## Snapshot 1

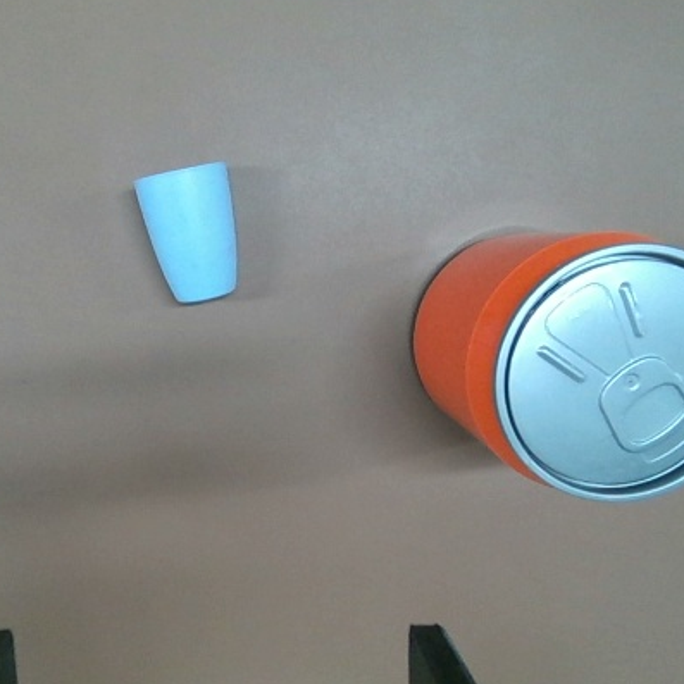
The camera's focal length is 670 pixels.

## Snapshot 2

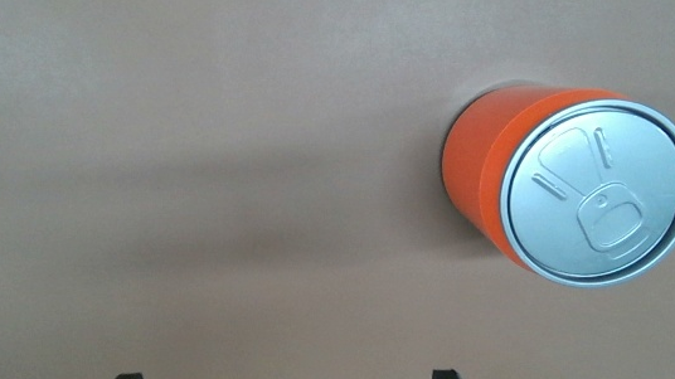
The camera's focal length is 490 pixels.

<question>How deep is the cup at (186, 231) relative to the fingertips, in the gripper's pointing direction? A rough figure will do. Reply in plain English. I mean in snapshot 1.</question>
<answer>394 mm more.</answer>
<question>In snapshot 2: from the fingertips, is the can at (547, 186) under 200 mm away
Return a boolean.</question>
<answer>False</answer>
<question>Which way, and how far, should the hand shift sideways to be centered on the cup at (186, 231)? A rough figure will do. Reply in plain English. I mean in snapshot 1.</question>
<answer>Estimate: 43 mm left.</answer>
